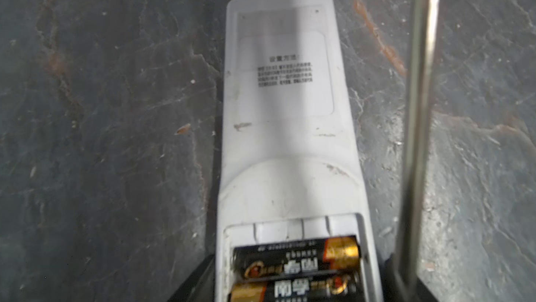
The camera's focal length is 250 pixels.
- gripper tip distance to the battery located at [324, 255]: 1.7 cm
